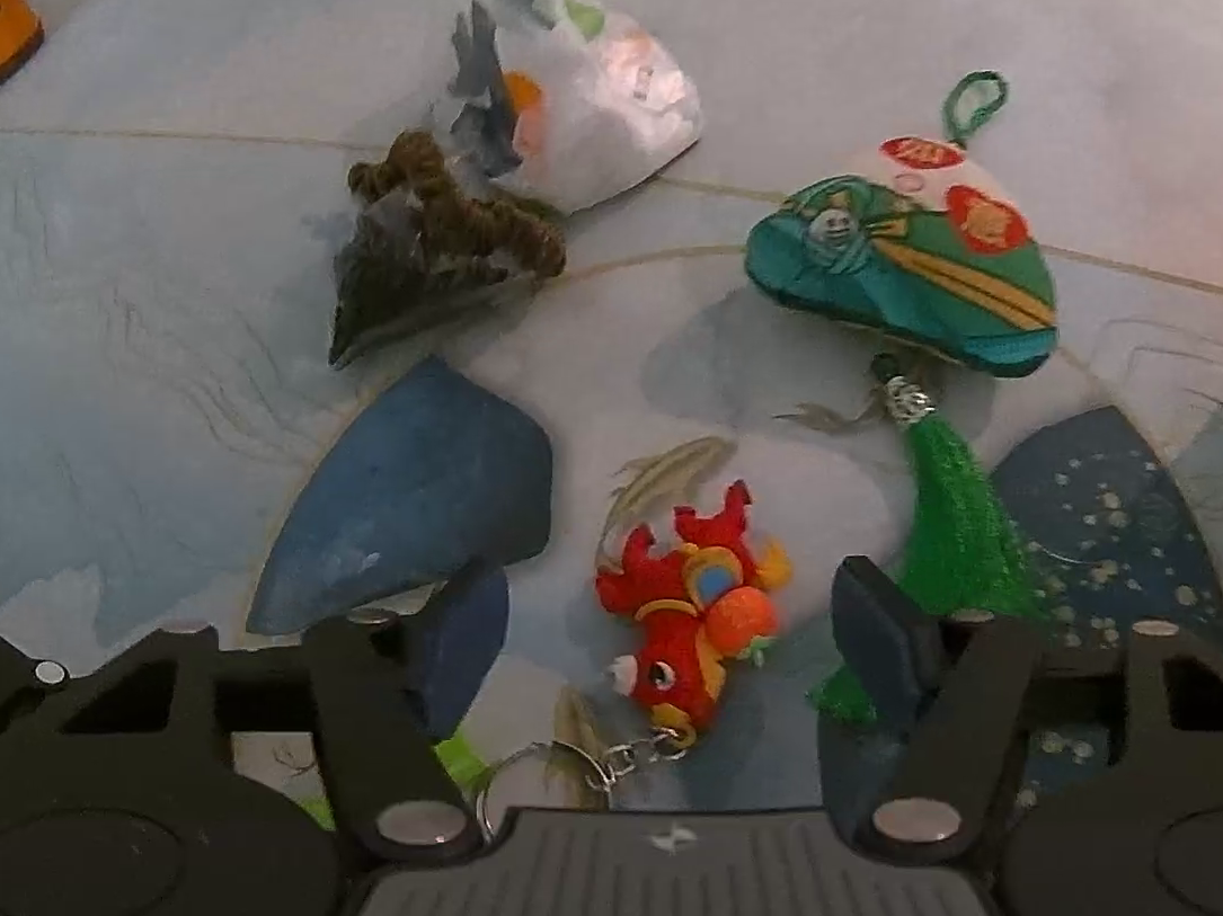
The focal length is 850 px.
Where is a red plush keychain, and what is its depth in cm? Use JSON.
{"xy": [700, 599], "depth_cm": 17.5}
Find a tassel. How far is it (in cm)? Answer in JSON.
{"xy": [963, 554], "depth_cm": 18.3}
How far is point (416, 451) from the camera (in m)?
0.220
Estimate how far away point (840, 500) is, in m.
0.201
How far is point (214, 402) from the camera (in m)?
0.237
